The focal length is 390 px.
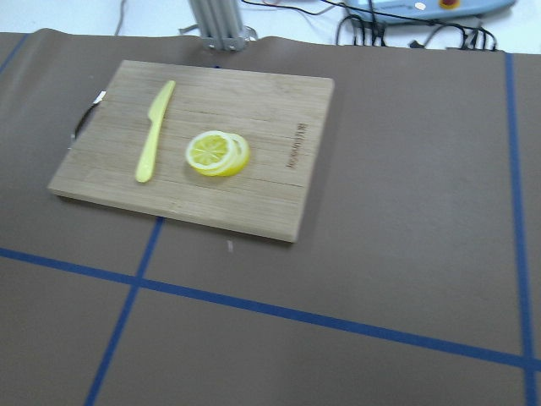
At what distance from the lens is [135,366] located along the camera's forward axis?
39.2 centimetres

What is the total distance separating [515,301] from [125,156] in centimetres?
47.3

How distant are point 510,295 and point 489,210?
0.307 feet

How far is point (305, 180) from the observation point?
1.489 feet

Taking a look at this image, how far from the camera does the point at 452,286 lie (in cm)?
38.7

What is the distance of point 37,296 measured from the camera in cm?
44.7

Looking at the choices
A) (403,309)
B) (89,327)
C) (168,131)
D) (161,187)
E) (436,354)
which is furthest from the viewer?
(168,131)

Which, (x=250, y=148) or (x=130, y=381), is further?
(x=250, y=148)

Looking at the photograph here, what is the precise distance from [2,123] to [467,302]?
684 millimetres

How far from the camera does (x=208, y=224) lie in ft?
1.489

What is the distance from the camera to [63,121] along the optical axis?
58.5 centimetres

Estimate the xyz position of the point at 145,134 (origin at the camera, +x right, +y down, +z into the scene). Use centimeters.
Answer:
(-16.9, -9.1, 52.7)

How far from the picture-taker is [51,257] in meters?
0.470

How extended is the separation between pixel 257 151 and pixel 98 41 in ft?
1.306

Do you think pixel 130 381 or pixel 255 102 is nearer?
pixel 130 381

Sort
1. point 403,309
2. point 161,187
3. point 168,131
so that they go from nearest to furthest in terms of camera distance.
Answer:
point 403,309
point 161,187
point 168,131

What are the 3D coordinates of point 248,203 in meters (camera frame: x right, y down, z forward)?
(-0.026, 0.002, 0.450)

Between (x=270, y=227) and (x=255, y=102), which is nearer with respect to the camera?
(x=270, y=227)

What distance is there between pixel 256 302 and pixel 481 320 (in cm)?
21.7

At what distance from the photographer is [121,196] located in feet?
1.579

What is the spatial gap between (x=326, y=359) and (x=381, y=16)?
0.622 m

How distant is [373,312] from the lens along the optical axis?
38.6cm

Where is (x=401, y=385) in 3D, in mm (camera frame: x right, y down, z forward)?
(116, 165, 351)
